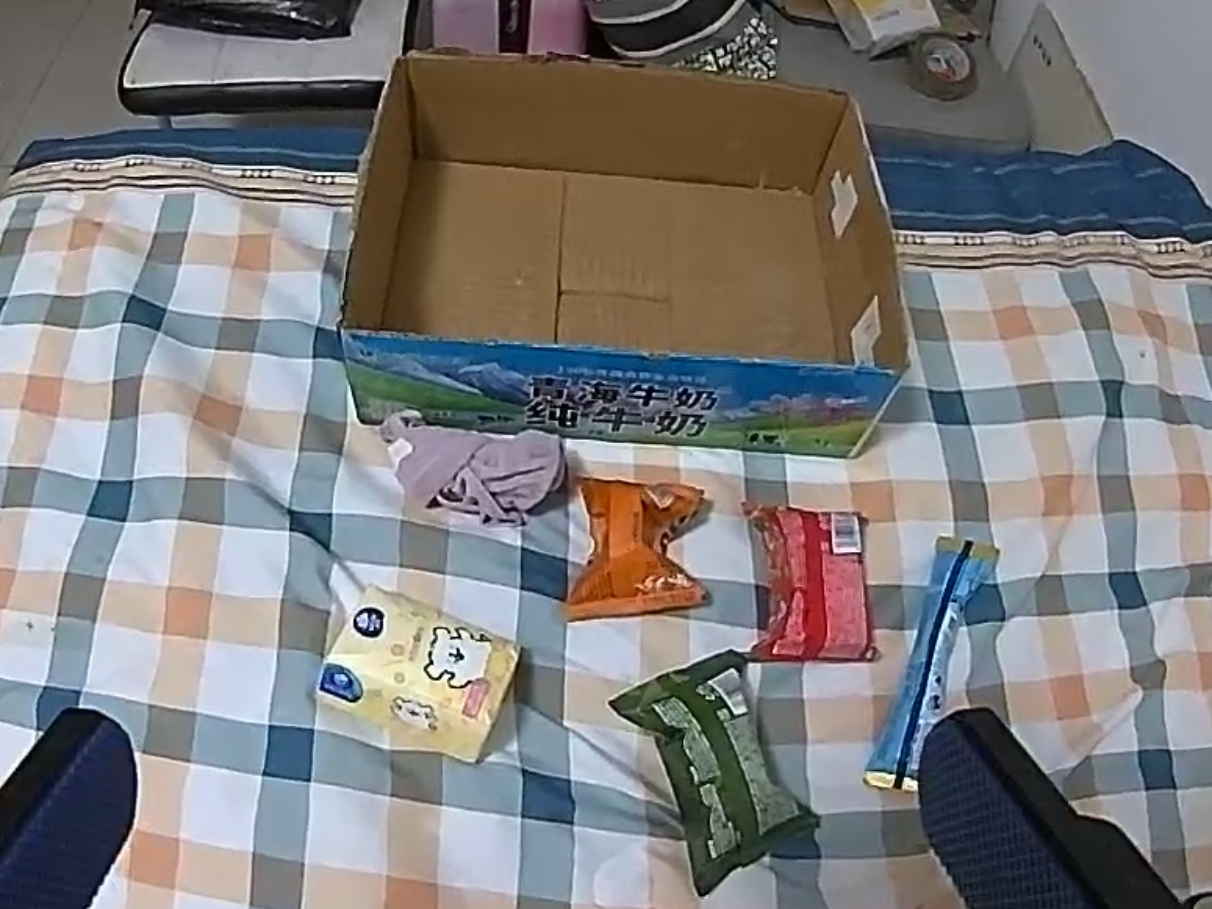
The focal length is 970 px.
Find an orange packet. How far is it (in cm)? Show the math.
Location: (637, 549)
Edge pixels: (635, 615), (637, 482)
Apparent size = sqrt((637 - 635)**2 + (615 - 482)**2) = 133 px
True size ~ 7.9 cm
Depth = focal length * true size / apparent size = 970 * 7.9 / 133 = 57.6 cm
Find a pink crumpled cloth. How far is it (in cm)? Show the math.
Location: (480, 471)
Edge pixels: (389, 462), (563, 482)
Apparent size = sqrt((563 - 389)**2 + (482 - 462)**2) = 175 px
True size ~ 10.8 cm
Depth = focal length * true size / apparent size = 970 * 10.8 / 175 = 59.9 cm
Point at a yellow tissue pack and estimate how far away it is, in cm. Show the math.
Location: (423, 675)
Edge pixels: (329, 646), (501, 714)
Apparent size = sqrt((501 - 329)**2 + (714 - 646)**2) = 185 px
True size ~ 9.9 cm
Depth = focal length * true size / apparent size = 970 * 9.9 / 185 = 51.9 cm
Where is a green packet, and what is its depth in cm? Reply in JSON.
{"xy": [715, 768], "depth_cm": 48.9}
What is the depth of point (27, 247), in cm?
70.5
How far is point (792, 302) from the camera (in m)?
0.694
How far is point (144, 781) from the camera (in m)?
0.491
